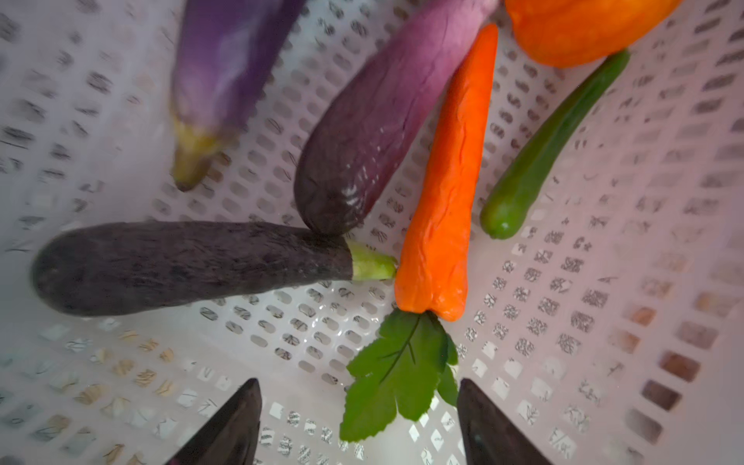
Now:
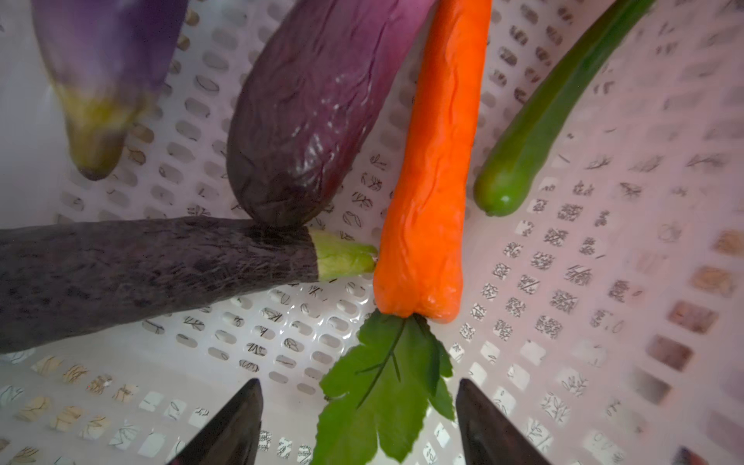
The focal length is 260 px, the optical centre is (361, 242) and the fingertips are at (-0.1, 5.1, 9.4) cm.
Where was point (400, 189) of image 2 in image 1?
[419, 211]
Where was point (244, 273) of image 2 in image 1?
[298, 267]
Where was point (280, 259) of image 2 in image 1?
[325, 258]
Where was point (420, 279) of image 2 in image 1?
[434, 281]
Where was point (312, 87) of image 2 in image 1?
[363, 134]
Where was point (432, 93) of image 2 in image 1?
[447, 141]
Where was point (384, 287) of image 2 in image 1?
[404, 287]
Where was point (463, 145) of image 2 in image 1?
[469, 180]
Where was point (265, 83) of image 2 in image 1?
[330, 131]
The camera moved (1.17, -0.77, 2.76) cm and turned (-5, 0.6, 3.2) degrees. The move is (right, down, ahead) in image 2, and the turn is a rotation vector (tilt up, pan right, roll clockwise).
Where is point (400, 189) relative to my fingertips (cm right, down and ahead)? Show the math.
Match in image 1: (419, 211)
Lens distortion: small
With the camera's turn undone = (419, 211) rotated by (5, -0.6, -3.2) degrees = (415, 185)
Parallax in x = 415 − 400 = 15 px
Pixels from centre = 415 − 361 = 54 px
Depth = (focal length × move right − pixels from centre × move ahead) ÷ parallax = (260 × 1.17 − 54 × 2.76) ÷ 15 = (304.2 − 149.04) ÷ 15 = 155.16 ÷ 15 = 10.3 cm
Right of the camera = (x − centre x) × depth ÷ focal length = (400 − 361) × 10.3 ÷ 260 = 1.5 cm
Down from the camera = (y − centre y) × depth ÷ focal length = (189 − 242) × 10.3 ÷ 260 = -2.1 cm
From the fingertips = (right, down, depth) − fingertips = (1.5, -2.1, 10.3) − (-0.1, 5.1, 9.4) = (1.6, -7.2, 0.9) cm
Between the fingers? no
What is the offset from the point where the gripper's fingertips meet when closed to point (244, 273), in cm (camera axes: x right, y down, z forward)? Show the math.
Match in image 1: (298, 267)
Lens distortion: small
With the camera's turn undone = (298, 267) rotated by (5, -0.6, -3.2) degrees = (296, 248)
Parallax in x = 296 − 244 = 52 px
Pixels from centre = 296 − 361 = -65 px
Depth = (focal length × move right − pixels from centre × move ahead) ÷ parallax = (260 × 1.17 − (-65) × 2.76) ÷ 52 = (304.2 − (-179.4)) ÷ 52 = 483.6 ÷ 52 = 9.3 cm
Right of the camera = (x − centre x) × depth ÷ focal length = (244 − 361) × 9.3 ÷ 260 = -4.2 cm
Down from the camera = (y − centre y) × depth ÷ focal length = (273 − 242) × 9.3 ÷ 260 = 1.1 cm
From the fingertips = (right, down, depth) − fingertips = (-4.2, 1.1, 9.3) − (-0.1, 5.1, 9.4) = (-4.1, -4.0, -0.1) cm
Between the fingers? no
